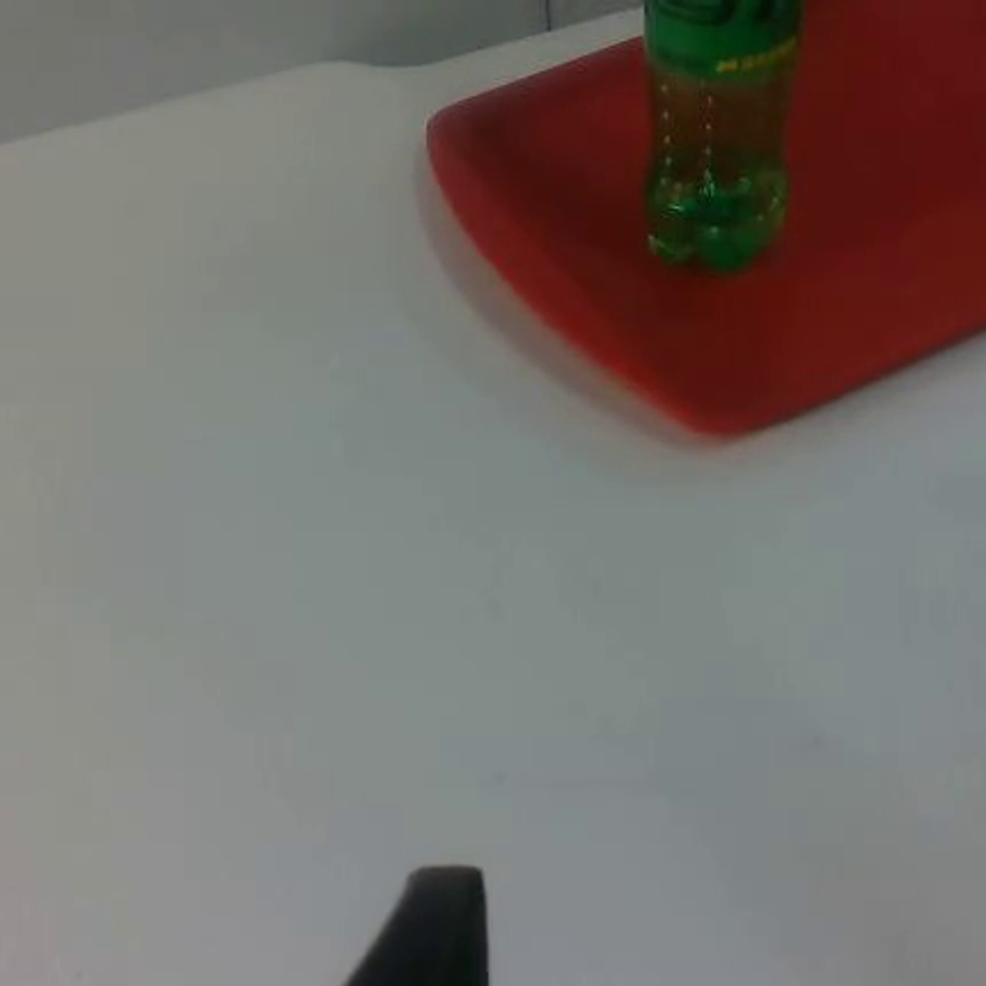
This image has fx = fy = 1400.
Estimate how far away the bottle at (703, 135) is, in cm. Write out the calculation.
True size: about 5.2 cm
Edge pixels: (654, 135), (783, 135)
Size in pixels = 783 - 654 = 129 px
Distance from the camera = focal length * true size / size in pixels = 1400 * 5.2 / 129 = 56.4 cm
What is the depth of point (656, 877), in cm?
43.4
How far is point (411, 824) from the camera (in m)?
0.45
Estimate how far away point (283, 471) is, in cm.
55.4
